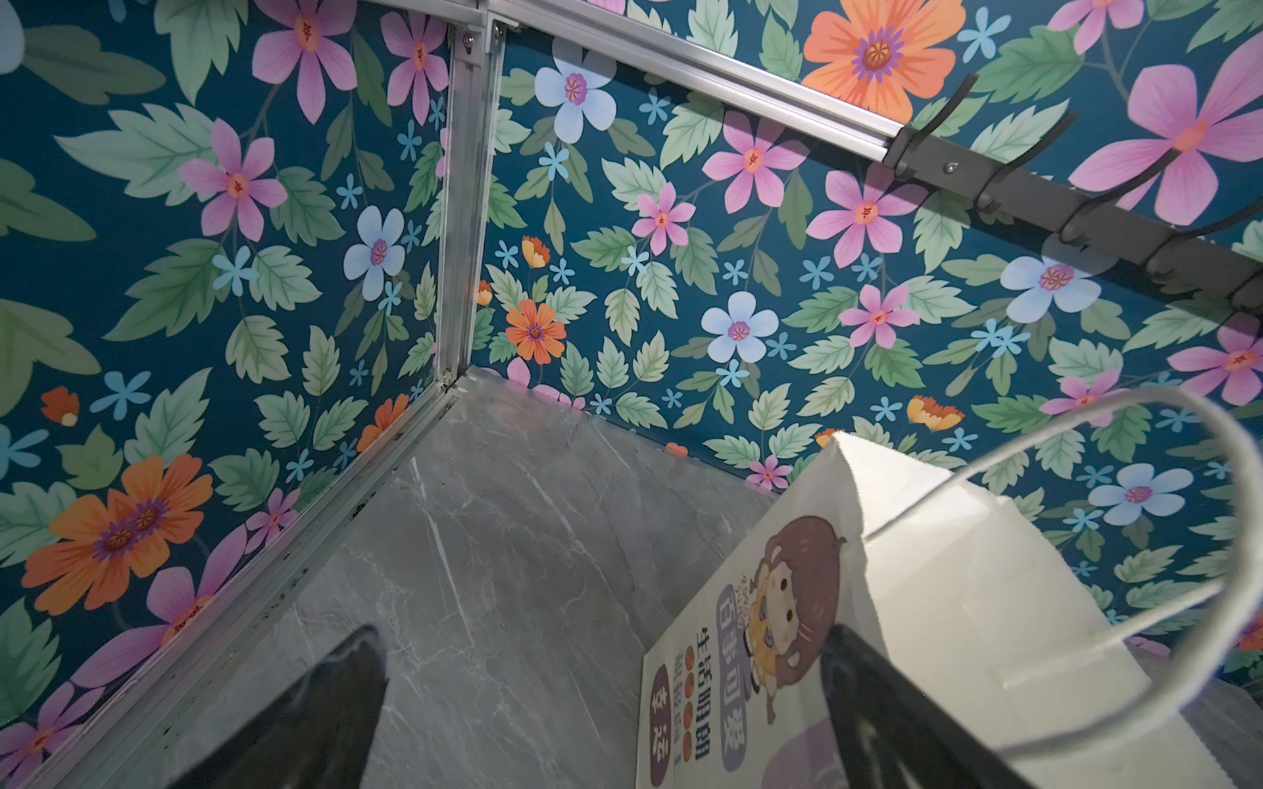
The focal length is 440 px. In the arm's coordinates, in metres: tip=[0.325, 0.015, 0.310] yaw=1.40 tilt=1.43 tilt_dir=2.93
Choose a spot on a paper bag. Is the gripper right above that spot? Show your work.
Paper bag: pixel (958, 615)
Going straight down, the gripper lands: below the picture
Error right in the picture ≈ 0.227 m
Error up in the picture ≈ 0.084 m
Picture right, in the arm's axes = (cos(yaw), sin(yaw)) = (cos(1.40), sin(1.40)) = (0.170, 0.985)
Picture up, in the arm's axes = (-sin(yaw), cos(yaw)) = (-0.985, 0.170)
Move = error right × picture right + error up × picture up = 0.227 × (0.170, 0.985) + 0.084 × (-0.985, 0.170) = (-0.044, 0.238) m
New position = tip + move = (0.325, 0.015) + (-0.044, 0.238) = (0.281, 0.253) m
Distance to move = √((-0.044)² + 0.238²) = 0.242 m
Lined up (within 0.02 m)? 0.242 ≥ 0.02, so no
